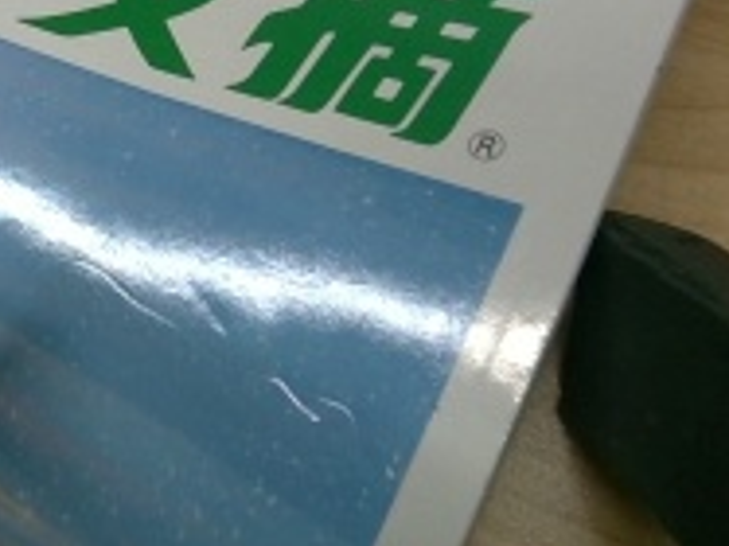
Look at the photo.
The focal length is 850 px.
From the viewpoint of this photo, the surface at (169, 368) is 0.096 metres away.
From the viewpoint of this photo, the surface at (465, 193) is 0.100 metres away.
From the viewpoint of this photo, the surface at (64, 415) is 0.094 metres away.
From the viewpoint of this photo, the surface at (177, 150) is 0.106 metres away.
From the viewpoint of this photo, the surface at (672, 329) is 0.079 metres away.
